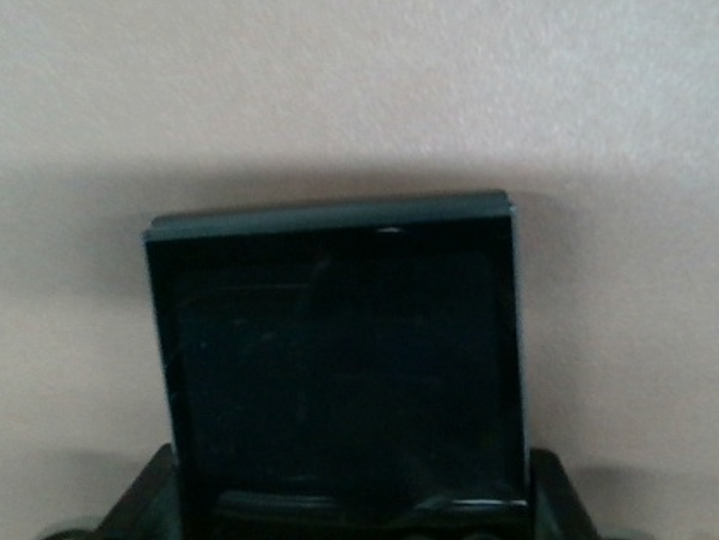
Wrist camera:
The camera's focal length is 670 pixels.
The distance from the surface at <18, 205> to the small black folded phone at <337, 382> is 3 in.
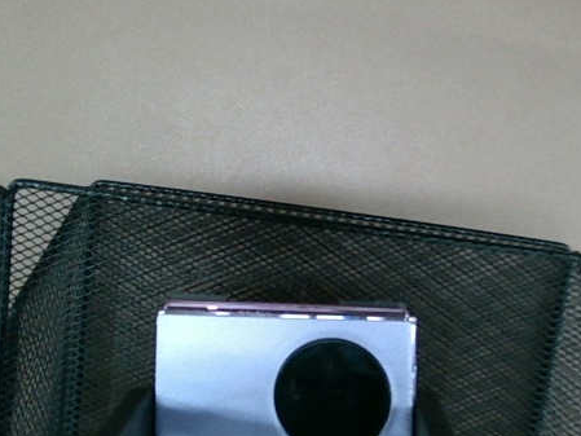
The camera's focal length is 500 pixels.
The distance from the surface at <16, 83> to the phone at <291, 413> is 8 in.
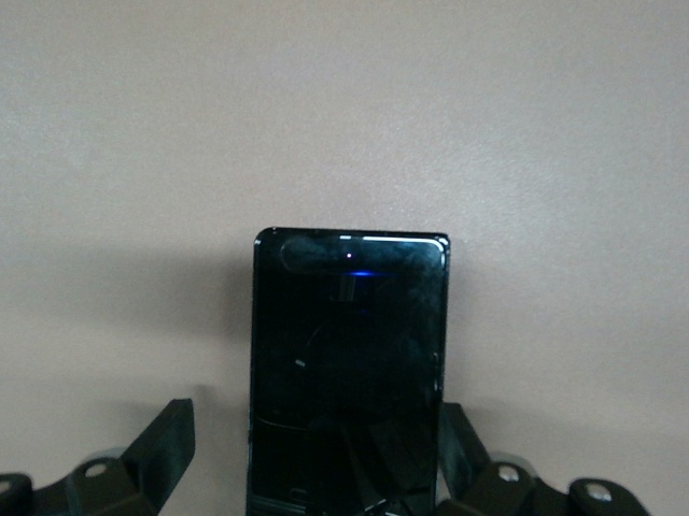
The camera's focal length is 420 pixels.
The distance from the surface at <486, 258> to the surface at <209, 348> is 4 in.
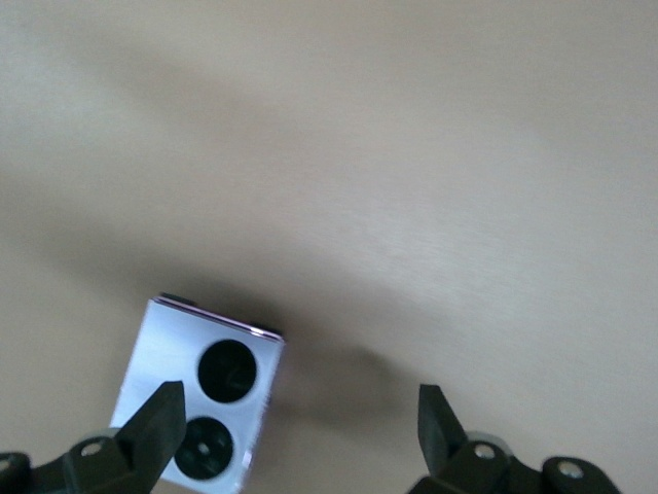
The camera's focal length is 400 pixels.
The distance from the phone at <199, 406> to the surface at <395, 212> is 5 in.
